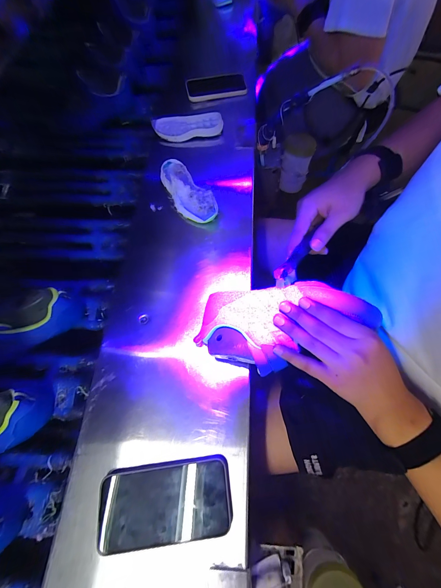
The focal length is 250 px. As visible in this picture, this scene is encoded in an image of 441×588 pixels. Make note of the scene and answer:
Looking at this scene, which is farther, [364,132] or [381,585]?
[381,585]

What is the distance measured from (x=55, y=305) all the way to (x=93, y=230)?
20.5 cm

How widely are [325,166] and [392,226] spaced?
2.057 ft

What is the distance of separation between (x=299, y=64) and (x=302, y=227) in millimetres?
778

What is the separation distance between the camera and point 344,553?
89.3cm

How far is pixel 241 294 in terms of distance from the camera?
34.6 centimetres

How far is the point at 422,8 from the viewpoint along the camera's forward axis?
1.459 ft

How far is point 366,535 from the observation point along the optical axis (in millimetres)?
916

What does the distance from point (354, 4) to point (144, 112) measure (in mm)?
541

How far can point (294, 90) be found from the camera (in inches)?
30.94

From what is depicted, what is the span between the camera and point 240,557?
336mm

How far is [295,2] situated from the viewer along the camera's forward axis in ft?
1.773

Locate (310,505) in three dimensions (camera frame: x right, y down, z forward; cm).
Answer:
(32.7, 72.7, 93.5)

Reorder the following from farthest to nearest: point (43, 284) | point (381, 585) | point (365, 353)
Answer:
point (381, 585)
point (43, 284)
point (365, 353)

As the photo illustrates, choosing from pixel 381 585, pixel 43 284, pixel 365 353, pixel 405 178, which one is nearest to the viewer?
pixel 365 353

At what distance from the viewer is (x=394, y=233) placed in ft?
1.014

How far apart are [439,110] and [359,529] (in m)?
1.240

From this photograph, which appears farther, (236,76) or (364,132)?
(364,132)

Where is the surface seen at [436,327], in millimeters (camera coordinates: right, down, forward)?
(231, 32, 255)

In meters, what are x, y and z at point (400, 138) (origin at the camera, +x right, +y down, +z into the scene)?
(0.261, -0.228, 0.324)

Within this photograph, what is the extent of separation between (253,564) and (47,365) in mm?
432

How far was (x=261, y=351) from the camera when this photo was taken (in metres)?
0.312

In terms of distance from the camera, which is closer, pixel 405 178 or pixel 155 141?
pixel 405 178
